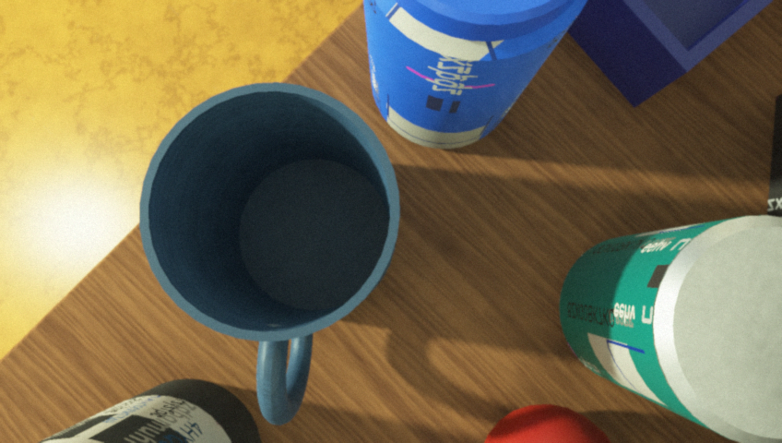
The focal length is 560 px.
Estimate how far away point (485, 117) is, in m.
0.239
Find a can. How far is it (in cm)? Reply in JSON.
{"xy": [687, 321], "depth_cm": 17.7}
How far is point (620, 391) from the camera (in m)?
0.283
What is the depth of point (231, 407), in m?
0.267
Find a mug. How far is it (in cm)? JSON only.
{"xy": [270, 223], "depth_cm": 28.6}
